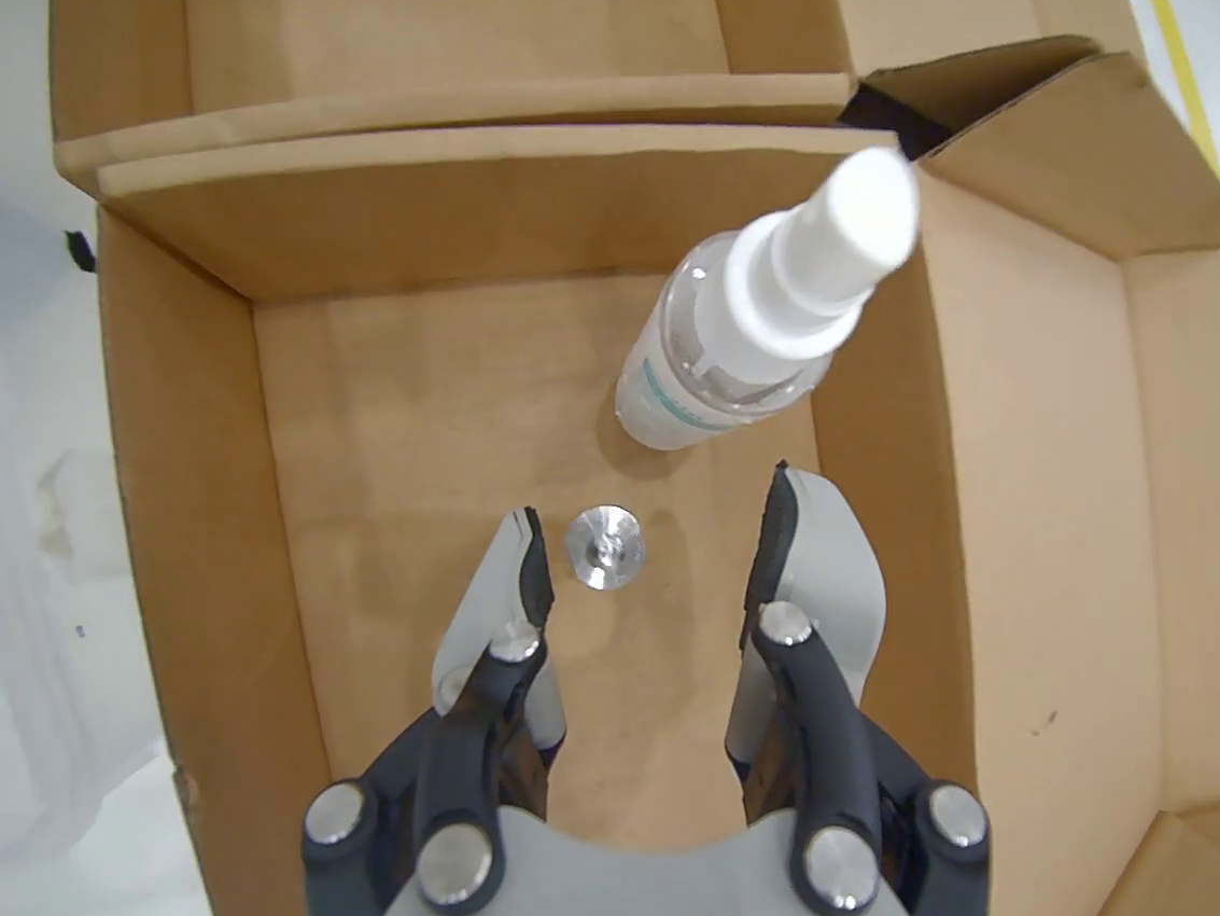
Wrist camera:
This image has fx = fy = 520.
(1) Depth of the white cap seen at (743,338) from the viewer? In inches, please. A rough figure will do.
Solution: The depth is 4 in.
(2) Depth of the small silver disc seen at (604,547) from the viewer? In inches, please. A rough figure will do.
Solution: The depth is 8 in.
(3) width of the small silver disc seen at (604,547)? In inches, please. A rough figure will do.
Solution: roughly 1 in
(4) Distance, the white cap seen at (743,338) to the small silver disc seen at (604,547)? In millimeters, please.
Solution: Around 122 mm, point to point.
